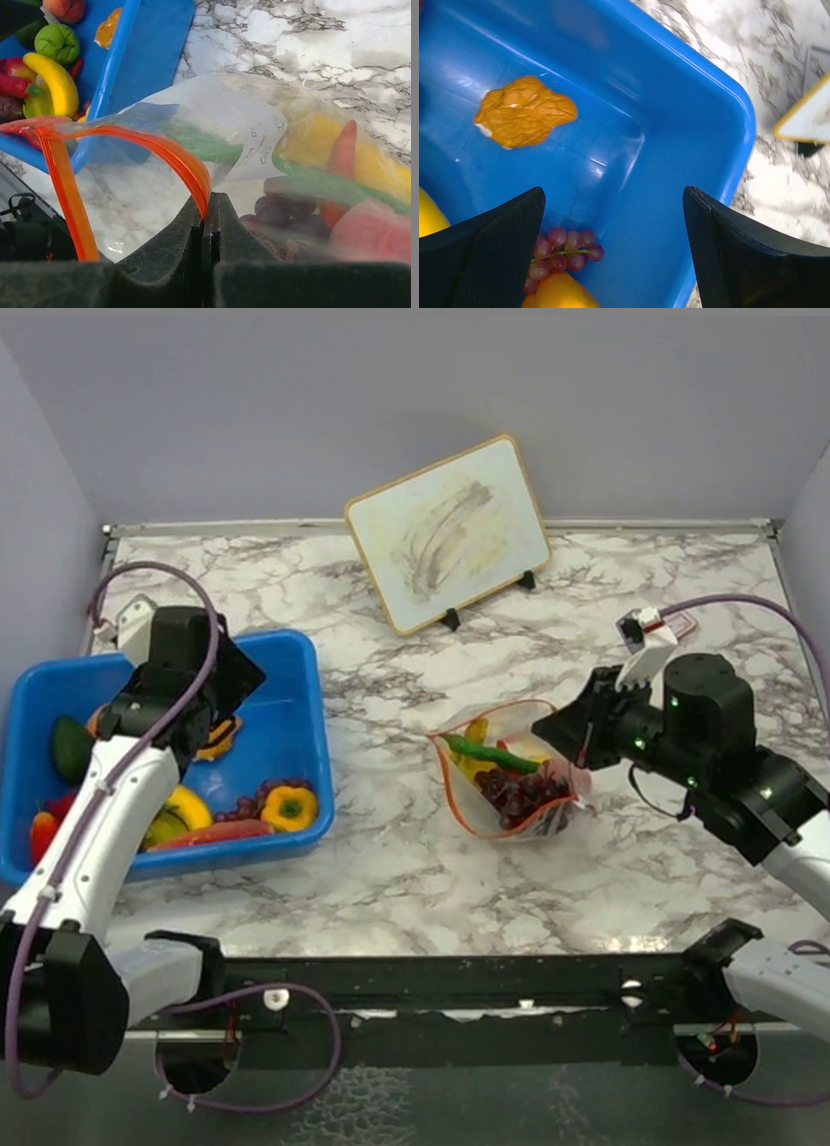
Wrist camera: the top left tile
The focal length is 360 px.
How far do you reckon pixel [281, 32] is from the yellow banana near [370, 165]? Roughly is fine.

Around 8 in

How far from the camera would you say the yellow banana near [370, 165] is? Roughly is fine.

Around 12 in

Please tell me whether pixel [133, 236] or pixel [382, 192] is farther from the camera.

Pixel [133, 236]

Need depth of pixel [67, 110] from the camera. Roughly is fine.

Around 21 in

What distance separates pixel [215, 234] from the camera? Roughly is fine.

Around 4 in

From the camera's point of view, how much farther is pixel [0, 89] than pixel [307, 30]? Roughly is fine.

Around 7 in

